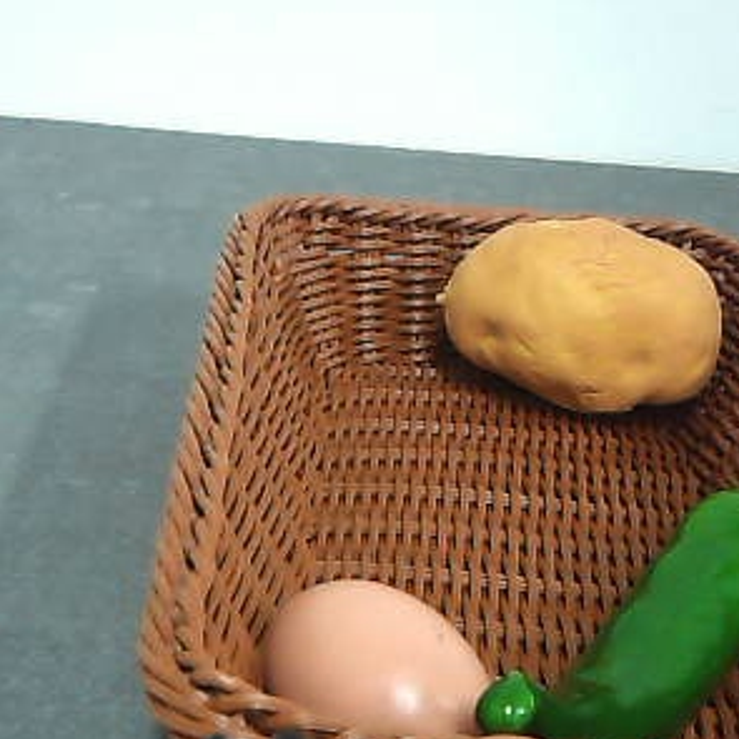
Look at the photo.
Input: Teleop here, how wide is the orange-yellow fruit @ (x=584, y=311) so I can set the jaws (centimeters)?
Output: 6.3 centimeters
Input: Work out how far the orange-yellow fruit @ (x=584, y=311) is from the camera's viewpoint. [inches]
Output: 14.6 inches
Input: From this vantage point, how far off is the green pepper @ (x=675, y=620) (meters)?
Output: 0.273 meters
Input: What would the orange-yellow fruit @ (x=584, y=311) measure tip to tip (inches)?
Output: 3.6 inches
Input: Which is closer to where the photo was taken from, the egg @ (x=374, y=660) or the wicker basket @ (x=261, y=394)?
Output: The egg
